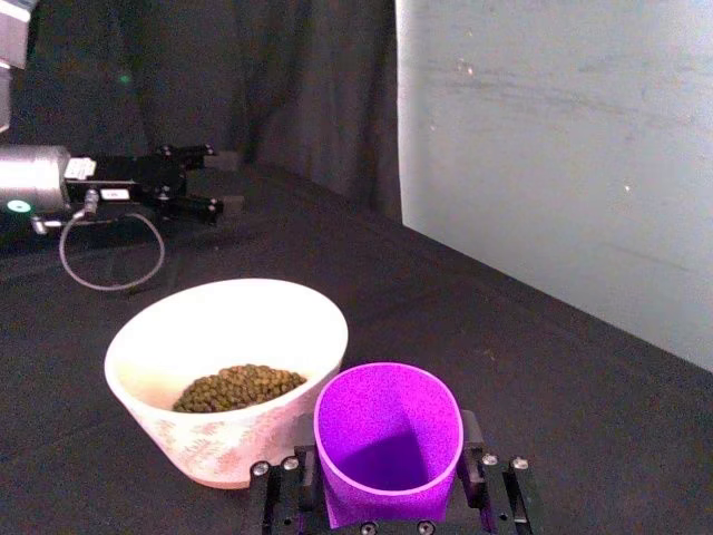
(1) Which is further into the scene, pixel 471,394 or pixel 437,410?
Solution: Pixel 471,394.
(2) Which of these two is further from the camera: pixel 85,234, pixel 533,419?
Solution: Pixel 85,234.
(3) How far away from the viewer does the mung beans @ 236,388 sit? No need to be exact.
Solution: 30 cm.
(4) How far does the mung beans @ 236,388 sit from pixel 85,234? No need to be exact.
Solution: 40 cm.
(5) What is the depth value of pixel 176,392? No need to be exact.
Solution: 29 cm.
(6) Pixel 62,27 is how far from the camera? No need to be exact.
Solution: 68 cm.
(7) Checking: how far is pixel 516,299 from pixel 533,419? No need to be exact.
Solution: 15 cm.
